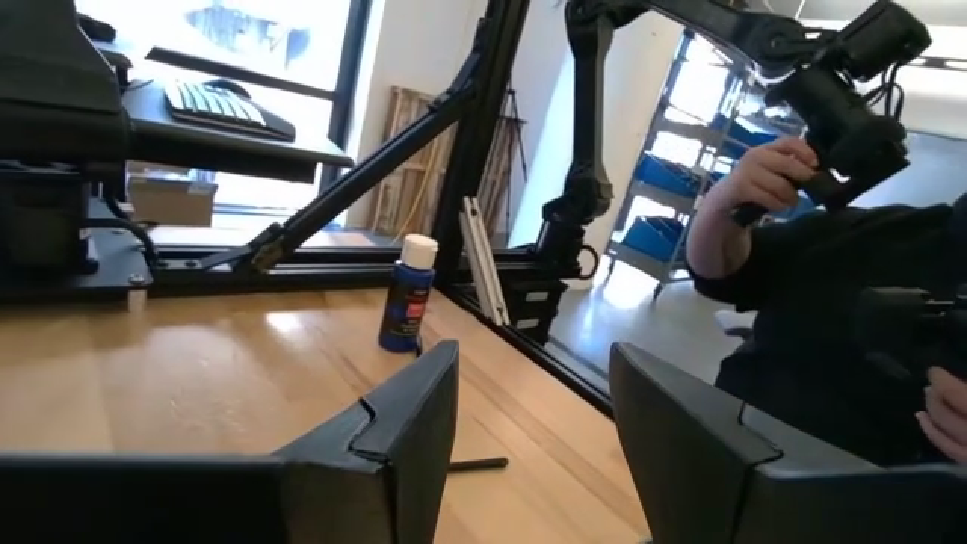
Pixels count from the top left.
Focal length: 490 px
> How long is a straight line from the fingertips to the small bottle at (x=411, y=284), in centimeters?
30.0 cm
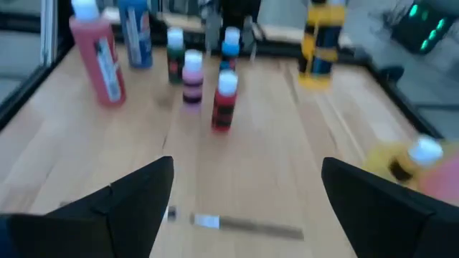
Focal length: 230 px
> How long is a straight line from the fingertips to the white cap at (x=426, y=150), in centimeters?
28.2 cm
